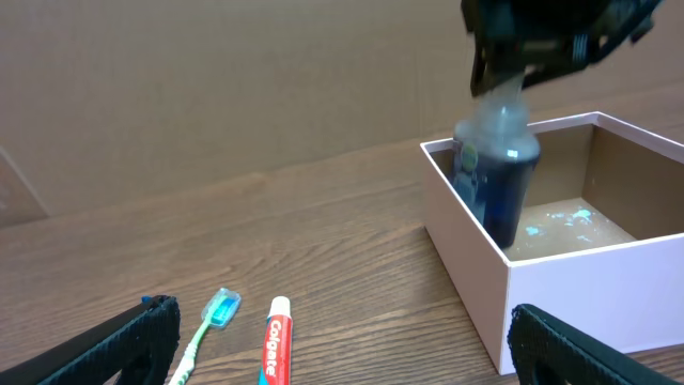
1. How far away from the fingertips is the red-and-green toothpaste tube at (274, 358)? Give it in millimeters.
197 millimetres.
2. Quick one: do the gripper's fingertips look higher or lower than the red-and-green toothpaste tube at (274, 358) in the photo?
Higher.
